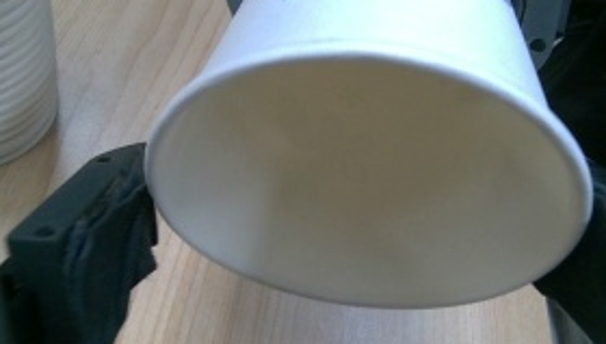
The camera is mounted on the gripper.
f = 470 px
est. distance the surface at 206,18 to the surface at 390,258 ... 21.5 centimeters.
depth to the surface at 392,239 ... 8.9 centimeters.
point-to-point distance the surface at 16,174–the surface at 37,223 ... 13.7 centimeters.
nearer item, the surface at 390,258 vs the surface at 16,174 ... The surface at 390,258.
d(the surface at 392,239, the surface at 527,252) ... 2.3 centimeters.
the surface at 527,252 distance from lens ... 8.3 centimeters.
